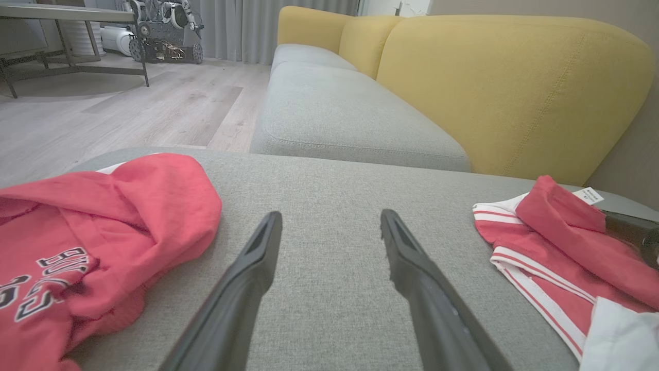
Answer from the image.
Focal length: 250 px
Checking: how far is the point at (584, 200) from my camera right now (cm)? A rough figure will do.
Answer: Roughly 31 cm from the viewpoint.
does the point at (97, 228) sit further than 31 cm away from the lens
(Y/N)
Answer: N
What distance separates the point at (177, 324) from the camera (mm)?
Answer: Somewhere near 159 mm.
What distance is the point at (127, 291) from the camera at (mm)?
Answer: Roughly 134 mm from the viewpoint.
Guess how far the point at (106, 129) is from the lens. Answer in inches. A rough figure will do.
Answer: It's 45 in away.
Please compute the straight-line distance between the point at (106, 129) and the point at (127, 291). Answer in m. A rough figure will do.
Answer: I get 1.44 m.
